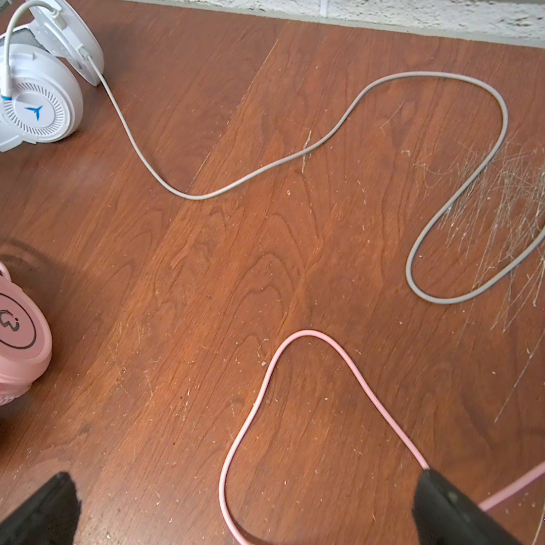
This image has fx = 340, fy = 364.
In a 1x2 grid whose cells are indexed by decreasing x, which cell contains the white headphones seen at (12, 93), column 1 or column 0? Answer: Column 1
Which way should the white headphones slide to get closer to the centre of the photo, right or left? Answer: Right
